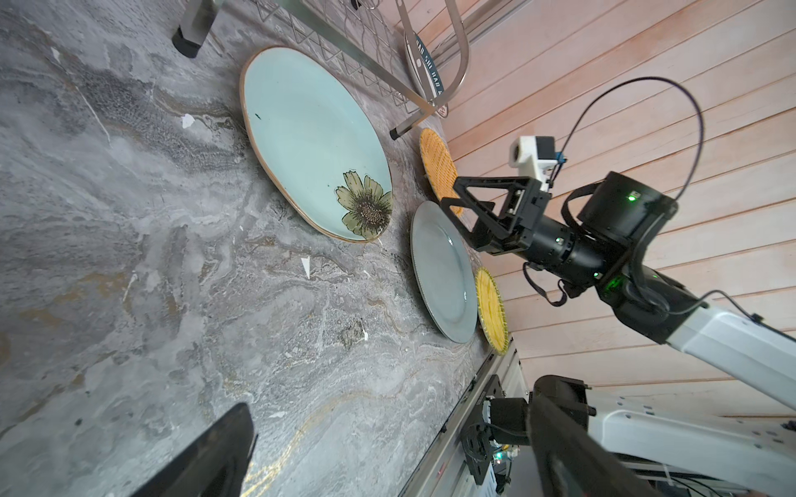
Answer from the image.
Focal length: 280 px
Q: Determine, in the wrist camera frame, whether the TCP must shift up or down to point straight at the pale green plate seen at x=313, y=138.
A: Up.
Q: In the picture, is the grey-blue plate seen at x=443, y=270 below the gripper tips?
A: No.
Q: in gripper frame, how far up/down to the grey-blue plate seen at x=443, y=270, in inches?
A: Down by 6.0in.
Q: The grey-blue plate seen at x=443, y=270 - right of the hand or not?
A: Yes.
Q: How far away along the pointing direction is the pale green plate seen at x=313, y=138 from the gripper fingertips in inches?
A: Around 9.8in.
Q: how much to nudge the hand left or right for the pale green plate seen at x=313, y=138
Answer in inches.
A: Left by 3.2in.
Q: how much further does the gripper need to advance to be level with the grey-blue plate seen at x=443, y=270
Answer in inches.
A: Around 13.9in.
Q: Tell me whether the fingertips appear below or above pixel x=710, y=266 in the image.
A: Below.
